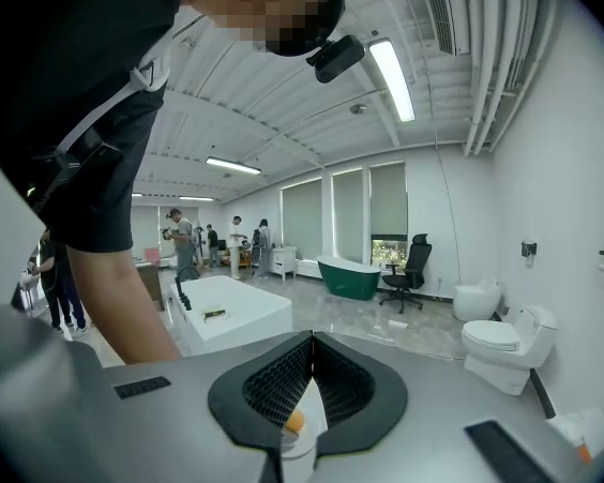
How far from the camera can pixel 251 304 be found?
154.5cm

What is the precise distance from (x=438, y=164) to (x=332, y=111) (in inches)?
76.48

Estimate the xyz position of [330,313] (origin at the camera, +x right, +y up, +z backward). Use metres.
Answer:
(0.395, -1.013, -2.132)

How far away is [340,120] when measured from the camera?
6.928 feet

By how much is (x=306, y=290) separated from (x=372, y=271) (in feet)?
4.397

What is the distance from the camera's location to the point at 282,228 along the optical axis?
464.0cm

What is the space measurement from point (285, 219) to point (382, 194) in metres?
2.651

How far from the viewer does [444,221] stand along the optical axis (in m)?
2.086

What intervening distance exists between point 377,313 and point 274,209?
3806 millimetres

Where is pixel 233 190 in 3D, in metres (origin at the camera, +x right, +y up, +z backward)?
(-2.359, 1.792, -5.345)

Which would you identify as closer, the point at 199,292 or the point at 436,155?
the point at 199,292

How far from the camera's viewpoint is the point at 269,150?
9.937 ft

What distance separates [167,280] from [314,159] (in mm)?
4740

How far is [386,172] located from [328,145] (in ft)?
4.033

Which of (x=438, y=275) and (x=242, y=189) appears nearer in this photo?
(x=438, y=275)

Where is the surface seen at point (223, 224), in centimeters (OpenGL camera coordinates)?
(-297.6, 66.8, -585.3)

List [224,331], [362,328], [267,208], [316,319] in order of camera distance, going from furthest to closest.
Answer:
1. [267,208]
2. [316,319]
3. [362,328]
4. [224,331]

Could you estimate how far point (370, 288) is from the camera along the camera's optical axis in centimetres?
244.7

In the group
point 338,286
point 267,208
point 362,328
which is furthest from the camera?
point 267,208

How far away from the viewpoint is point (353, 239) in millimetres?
3284

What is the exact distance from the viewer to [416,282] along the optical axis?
1.862 metres

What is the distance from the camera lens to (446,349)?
3.432ft
